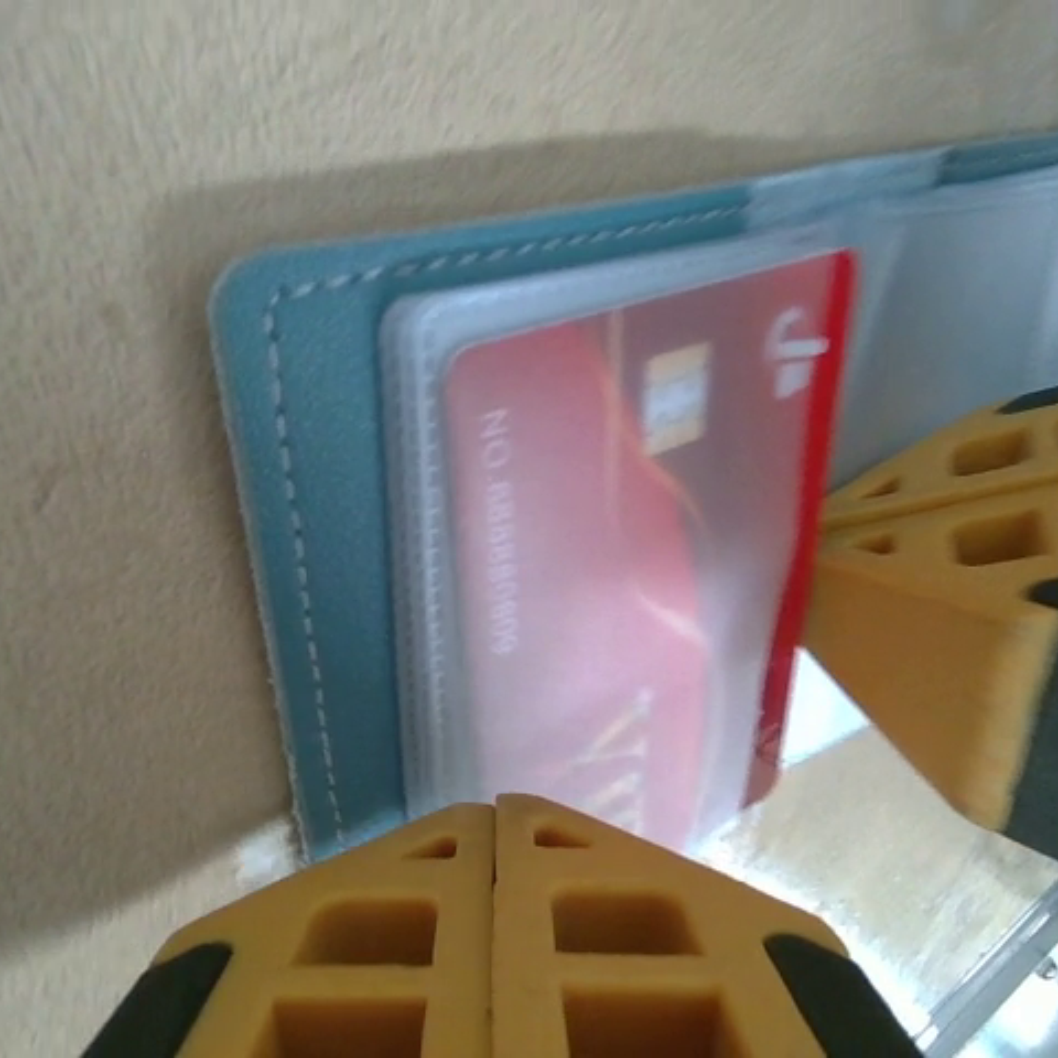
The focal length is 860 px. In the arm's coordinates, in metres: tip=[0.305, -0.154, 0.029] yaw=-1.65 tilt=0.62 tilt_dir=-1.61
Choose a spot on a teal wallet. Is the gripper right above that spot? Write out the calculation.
Teal wallet: pixel (984, 241)
Spot straight below the gripper: (455, 801)
Offset right in the image ≈ 0.099 m
Offset up in the image ≈ 0.056 m
Image right, in the arm's axes = (cos(yaw), sin(yaw)) = (cos(-1.65), sin(-1.65)) = (-0.079, -0.997)
Image up, in the arm's axes = (-sin(yaw), cos(yaw)) = (0.997, -0.079)
Move = offset right × image right + offset up × image up = 0.099 × (-0.079, -0.997) + 0.056 × (0.997, -0.079) = (0.048, -0.103) m
Goal = tip + move = (0.305, -0.154) + (0.048, -0.103) = (0.353, -0.257) m
Distance to move = √(0.048² + (-0.103)²) = 0.114 m
Lined up (within 0.02 m)? 0.114 ≥ 0.02, so no
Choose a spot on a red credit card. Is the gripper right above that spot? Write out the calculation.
Red credit card: pixel (640, 446)
Spot straight below the gripper: (455, 801)
Offset right in the image ≈ 0.022 m
Offset up in the image ≈ 0.040 m
Image right, in the arm's axes = (cos(yaw), sin(yaw)) = (cos(-1.65), sin(-1.65)) = (-0.079, -0.997)
Image up, in the arm's axes = (-sin(yaw), cos(yaw)) = (0.997, -0.079)
Move = offset right × image right + offset up × image up = 0.022 × (-0.079, -0.997) + 0.040 × (0.997, -0.079) = (0.038, -0.025) m
Goal = tip + move = (0.305, -0.154) + (0.038, -0.025) = (0.343, -0.179) m
Distance to move = √(0.038² + (-0.025)²) = 0.045 m
Lined up (within 0.02 m)? 0.045 ≥ 0.02, so no
